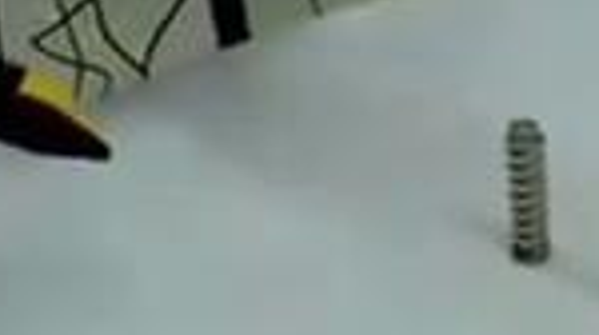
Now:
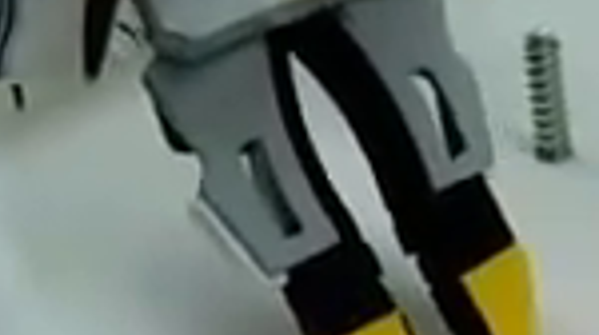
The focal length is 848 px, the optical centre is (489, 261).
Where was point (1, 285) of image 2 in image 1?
out of view
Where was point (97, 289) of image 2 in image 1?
out of view
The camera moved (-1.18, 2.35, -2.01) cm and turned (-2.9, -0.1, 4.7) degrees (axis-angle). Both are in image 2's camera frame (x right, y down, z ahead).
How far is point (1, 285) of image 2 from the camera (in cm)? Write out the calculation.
In image 1: out of view, so can't triangulate
Estimated depth: about 35.9 cm
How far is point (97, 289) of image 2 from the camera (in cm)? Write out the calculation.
In image 1: out of view, so can't triangulate
Estimated depth: about 34.1 cm
